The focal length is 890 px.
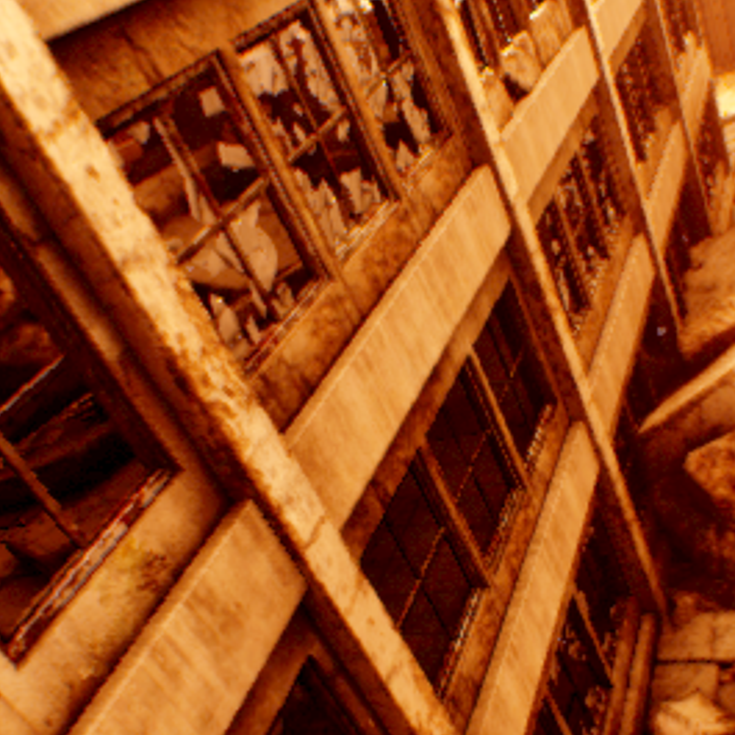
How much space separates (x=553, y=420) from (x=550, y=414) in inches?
3.5

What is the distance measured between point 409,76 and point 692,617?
286 inches

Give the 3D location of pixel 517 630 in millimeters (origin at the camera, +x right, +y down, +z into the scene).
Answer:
(1331, 2341, 7485)

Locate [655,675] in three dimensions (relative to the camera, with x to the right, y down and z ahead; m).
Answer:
(3.61, 3.85, 10.34)

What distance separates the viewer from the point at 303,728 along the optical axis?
25.0ft

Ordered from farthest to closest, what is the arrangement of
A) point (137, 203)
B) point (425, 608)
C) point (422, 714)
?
point (425, 608), point (422, 714), point (137, 203)

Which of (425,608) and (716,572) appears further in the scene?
(716,572)

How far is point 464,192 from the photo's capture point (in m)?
8.35

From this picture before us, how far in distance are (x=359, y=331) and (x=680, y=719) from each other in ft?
20.2

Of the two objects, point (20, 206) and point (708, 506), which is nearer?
point (20, 206)

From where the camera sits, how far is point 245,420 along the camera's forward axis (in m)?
4.94

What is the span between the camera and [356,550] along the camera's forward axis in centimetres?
591

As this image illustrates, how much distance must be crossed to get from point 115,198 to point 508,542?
4888mm

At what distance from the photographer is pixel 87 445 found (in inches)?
249

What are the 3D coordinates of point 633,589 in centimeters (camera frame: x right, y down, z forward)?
(345, 288, 1090)

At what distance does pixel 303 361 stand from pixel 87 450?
1692 millimetres

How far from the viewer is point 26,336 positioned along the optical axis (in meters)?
8.80

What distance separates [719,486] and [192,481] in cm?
827

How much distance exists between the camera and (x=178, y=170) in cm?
981

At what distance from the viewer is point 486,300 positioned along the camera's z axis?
28.0ft

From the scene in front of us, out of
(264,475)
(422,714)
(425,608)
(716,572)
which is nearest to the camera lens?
(264,475)

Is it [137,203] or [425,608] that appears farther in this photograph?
[425,608]

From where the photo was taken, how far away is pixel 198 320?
4.81m
